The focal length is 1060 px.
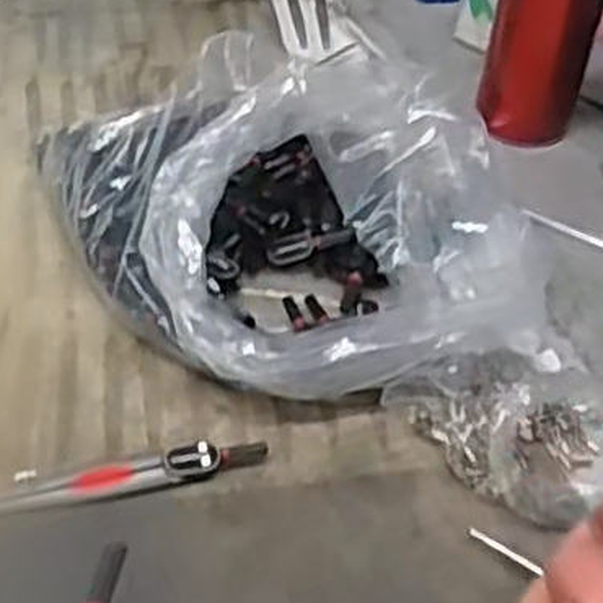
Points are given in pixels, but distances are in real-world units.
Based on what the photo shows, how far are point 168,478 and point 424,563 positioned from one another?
10.8 cm

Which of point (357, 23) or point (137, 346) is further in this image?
point (357, 23)

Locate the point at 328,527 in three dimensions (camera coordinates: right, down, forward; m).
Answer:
(0.011, 0.092, 0.430)

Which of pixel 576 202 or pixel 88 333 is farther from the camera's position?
pixel 576 202

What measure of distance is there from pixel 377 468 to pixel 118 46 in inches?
14.73

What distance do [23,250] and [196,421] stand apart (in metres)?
0.141

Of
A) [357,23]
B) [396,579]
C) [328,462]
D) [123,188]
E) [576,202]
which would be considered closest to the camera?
[396,579]

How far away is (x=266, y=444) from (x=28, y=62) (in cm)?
34.0

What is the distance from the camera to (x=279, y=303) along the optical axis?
0.513m

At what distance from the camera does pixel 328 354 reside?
44.5cm

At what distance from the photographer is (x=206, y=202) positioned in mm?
475

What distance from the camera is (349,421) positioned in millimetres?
470

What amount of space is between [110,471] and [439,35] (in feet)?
1.459

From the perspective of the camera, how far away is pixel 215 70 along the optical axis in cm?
53.9

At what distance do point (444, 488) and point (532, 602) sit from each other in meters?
0.223

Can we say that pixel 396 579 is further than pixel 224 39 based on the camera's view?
No

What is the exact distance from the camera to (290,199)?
0.568 meters

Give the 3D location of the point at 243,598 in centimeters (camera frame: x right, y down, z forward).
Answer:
(-2.2, 11.4, 40.3)

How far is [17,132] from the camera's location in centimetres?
60.5

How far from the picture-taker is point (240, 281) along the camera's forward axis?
0.529 m

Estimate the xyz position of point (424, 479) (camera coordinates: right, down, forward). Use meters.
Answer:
(0.052, 0.075, 0.448)

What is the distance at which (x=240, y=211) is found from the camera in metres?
0.547

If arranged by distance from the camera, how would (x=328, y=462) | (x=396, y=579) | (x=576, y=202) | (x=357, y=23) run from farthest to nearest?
(x=357, y=23), (x=576, y=202), (x=328, y=462), (x=396, y=579)
